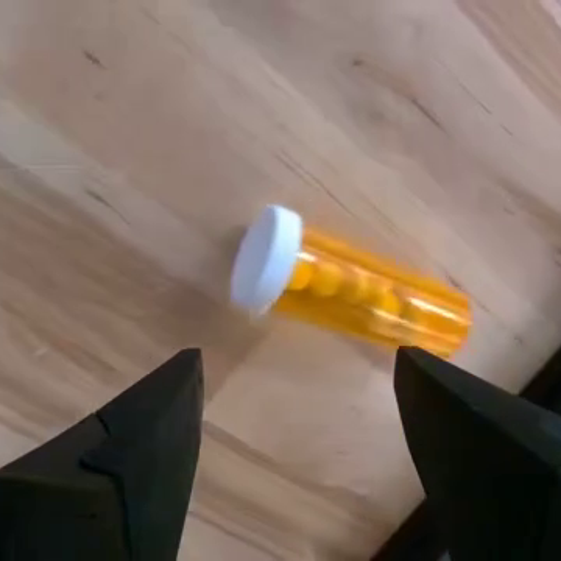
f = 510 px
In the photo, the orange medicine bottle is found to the right of the gripper.
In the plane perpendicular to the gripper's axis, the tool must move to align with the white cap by 1 cm to the left and 2 cm up.
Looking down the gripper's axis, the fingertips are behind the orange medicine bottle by 3 cm.
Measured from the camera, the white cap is 12 cm away.
